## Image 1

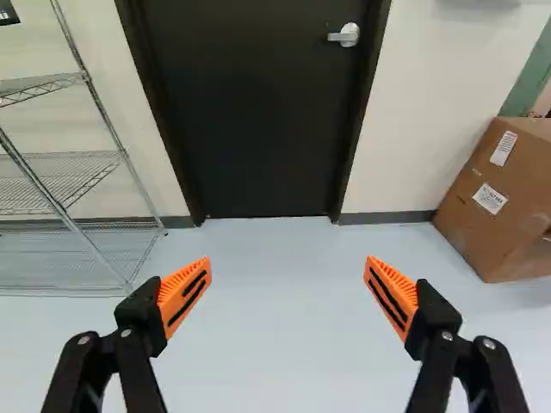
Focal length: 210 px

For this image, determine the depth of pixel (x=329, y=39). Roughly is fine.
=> The camera is 85 cm from pixel (x=329, y=39).
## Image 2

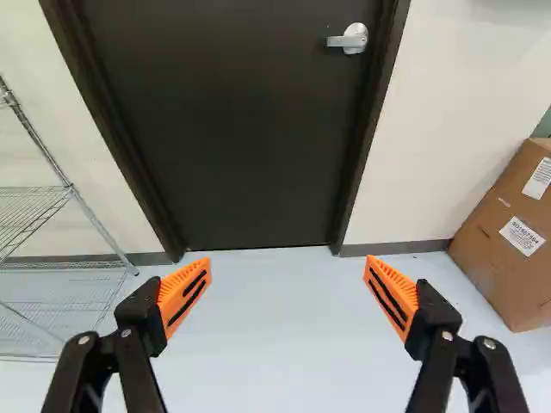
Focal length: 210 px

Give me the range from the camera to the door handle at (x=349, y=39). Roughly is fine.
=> About 65 cm from the camera.
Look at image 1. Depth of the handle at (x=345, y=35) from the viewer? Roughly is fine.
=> Roughly 84 cm from the viewpoint.
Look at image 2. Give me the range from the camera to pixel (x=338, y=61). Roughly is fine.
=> Depth: 71 cm.
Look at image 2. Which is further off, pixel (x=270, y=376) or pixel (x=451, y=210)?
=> Pixel (x=451, y=210) is deeper.
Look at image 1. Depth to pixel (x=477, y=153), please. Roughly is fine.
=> Approximately 108 cm.
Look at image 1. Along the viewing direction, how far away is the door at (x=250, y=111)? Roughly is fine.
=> Roughly 108 cm.
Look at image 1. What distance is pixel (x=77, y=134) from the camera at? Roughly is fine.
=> The camera is 104 cm from pixel (x=77, y=134).
